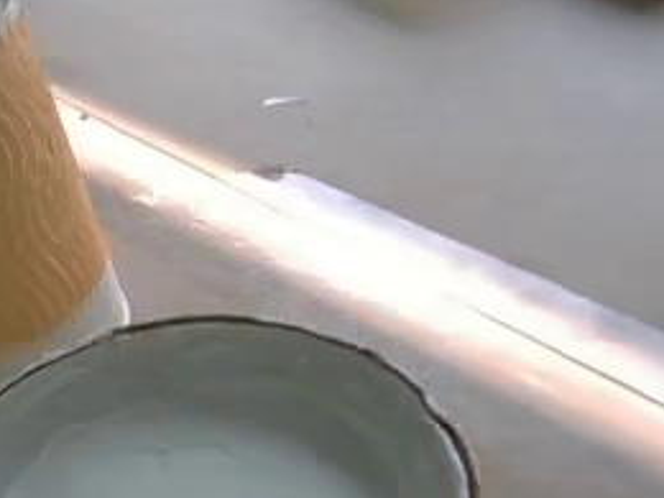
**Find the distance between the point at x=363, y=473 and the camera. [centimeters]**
around 9.3 cm

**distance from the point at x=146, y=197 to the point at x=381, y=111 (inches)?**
around 3.5 in

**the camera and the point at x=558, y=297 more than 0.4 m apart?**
nope

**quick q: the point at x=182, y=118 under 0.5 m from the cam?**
yep

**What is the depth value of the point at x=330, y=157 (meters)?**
around 0.319 m

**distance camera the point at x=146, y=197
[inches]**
around 12.0 in

